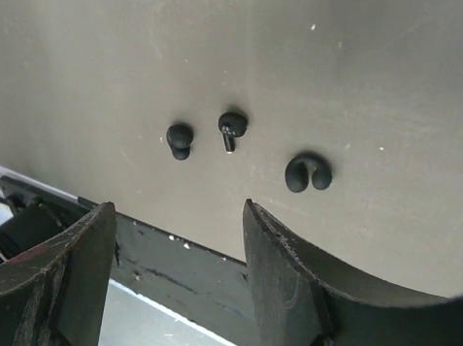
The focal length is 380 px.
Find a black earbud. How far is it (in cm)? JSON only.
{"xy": [307, 161], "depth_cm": 22.4}
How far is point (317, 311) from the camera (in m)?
0.067
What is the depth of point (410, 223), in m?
0.212
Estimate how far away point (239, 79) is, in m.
0.227
